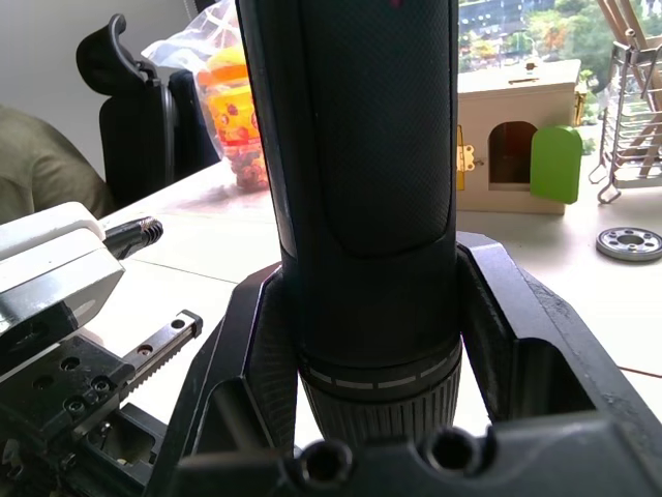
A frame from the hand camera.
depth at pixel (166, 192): 712 millimeters
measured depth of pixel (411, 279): 72 millimeters
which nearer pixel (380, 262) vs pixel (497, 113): pixel (380, 262)
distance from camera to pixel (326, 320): 76 millimeters
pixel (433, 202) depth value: 68 millimeters
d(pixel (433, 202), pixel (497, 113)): 325 millimeters
